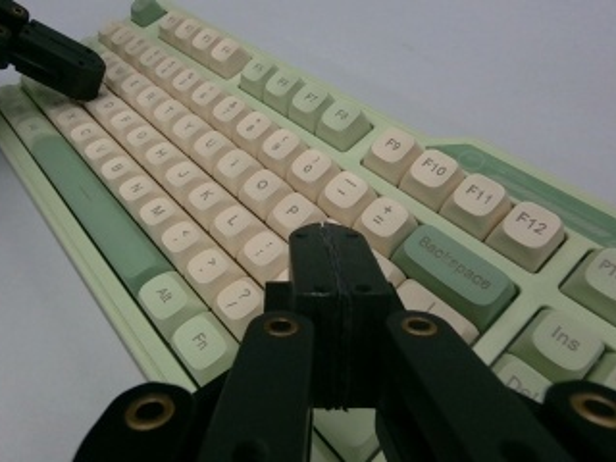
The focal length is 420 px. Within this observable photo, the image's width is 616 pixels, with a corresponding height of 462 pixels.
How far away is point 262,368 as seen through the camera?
60 mm

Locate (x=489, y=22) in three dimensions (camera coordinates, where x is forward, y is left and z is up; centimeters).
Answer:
(27.6, -11.7, 13.5)

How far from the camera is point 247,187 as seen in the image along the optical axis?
0.557ft

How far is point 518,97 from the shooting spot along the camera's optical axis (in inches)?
9.04

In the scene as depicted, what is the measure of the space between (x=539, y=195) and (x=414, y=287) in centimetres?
6.1

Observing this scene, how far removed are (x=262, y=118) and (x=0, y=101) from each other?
172mm

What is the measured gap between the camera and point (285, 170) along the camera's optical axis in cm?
17.3

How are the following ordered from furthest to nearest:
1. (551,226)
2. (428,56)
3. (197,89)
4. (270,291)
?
(428,56), (197,89), (551,226), (270,291)

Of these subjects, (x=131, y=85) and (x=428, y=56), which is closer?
(x=131, y=85)

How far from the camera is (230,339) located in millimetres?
136

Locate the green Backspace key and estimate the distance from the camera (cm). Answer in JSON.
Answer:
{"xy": [457, 276], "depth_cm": 13.3}

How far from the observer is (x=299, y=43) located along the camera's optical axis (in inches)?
11.30

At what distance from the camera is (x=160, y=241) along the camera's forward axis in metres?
0.16

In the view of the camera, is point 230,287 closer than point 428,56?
Yes

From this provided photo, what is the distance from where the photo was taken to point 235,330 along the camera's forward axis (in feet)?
0.45

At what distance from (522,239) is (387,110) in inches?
4.84

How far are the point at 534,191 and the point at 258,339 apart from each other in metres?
0.13

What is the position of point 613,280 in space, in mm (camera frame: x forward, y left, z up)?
(124, -87, -14)
